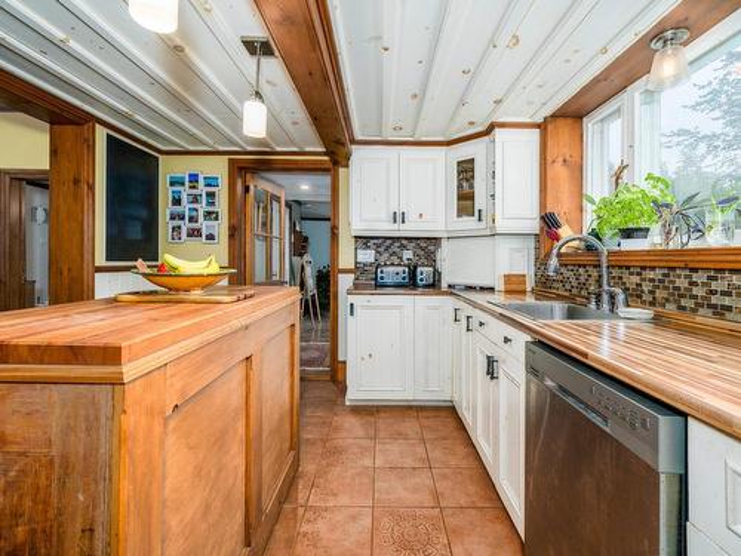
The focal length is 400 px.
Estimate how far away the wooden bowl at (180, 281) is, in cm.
137.1
